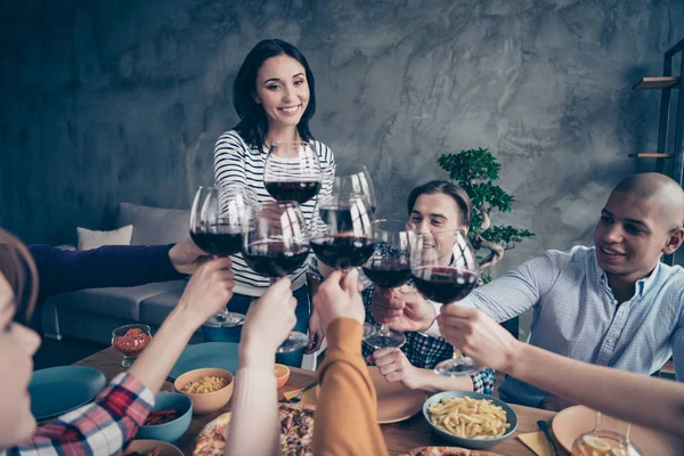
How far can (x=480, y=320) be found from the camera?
2.71ft

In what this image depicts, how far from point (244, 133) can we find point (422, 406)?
1.24m

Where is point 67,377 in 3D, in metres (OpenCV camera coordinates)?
(-0.76, 0.41, 1.20)

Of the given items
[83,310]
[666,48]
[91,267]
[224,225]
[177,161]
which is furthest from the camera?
[177,161]

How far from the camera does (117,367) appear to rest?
53.0 inches

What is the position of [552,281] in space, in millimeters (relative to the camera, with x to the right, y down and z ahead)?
(828, 209, 1712)

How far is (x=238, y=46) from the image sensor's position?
3877 mm

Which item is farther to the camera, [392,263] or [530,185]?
[530,185]

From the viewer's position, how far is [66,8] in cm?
446

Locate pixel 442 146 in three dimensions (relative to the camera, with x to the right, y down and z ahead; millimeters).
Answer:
(801, -647, 3453)

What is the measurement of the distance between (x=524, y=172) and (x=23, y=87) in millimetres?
5182

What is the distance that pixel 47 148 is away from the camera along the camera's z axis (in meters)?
4.76

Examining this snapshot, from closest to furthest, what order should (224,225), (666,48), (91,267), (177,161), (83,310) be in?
(224,225) → (91,267) → (666,48) → (83,310) → (177,161)

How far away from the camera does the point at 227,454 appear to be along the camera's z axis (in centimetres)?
67

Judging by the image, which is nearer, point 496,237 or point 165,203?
point 496,237

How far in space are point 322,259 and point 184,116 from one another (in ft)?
12.1

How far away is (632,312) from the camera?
60.1 inches

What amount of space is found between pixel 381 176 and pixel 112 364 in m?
2.64

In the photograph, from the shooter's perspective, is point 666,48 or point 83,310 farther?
point 83,310

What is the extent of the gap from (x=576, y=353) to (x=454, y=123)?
2192 millimetres

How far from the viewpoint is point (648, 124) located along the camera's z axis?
118 inches

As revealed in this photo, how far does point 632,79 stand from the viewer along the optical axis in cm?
300

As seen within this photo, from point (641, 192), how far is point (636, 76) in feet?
6.75
